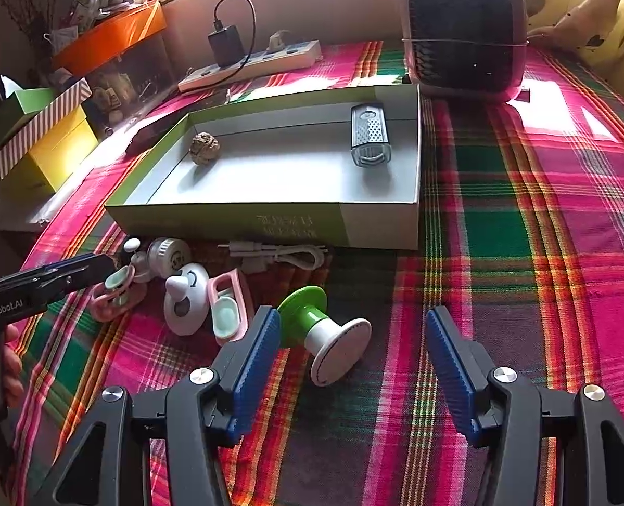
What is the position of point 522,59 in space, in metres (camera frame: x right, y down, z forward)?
(0.181, -0.169, 0.197)

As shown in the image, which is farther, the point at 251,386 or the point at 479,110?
the point at 479,110

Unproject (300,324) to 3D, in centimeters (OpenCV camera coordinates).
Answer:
(-0.5, 3.0, 13.1)

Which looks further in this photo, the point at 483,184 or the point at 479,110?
the point at 479,110

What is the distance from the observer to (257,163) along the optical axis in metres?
0.261

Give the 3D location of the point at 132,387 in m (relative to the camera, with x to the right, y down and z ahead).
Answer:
(-0.108, 0.080, 0.157)

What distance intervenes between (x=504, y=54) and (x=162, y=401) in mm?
314

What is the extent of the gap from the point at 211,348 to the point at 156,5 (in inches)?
27.59

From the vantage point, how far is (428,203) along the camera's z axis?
0.188 m

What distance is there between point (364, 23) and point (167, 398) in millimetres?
622

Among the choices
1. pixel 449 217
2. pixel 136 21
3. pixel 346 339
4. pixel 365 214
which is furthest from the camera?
pixel 136 21

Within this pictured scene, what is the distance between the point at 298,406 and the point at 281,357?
1.07 inches

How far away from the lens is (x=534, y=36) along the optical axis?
324 mm

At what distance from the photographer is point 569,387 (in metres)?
0.098

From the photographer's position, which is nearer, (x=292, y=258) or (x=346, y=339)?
(x=346, y=339)

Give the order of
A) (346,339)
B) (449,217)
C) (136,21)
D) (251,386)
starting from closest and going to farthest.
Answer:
1. (251,386)
2. (346,339)
3. (449,217)
4. (136,21)

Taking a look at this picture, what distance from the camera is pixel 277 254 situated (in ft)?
0.597

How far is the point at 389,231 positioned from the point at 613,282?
0.440 feet

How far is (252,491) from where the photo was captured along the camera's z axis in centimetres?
11.0

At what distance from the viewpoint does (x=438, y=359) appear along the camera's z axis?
97 mm

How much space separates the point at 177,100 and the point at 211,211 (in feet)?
1.430

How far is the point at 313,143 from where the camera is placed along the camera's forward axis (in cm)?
25.9

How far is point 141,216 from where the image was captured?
21.6cm
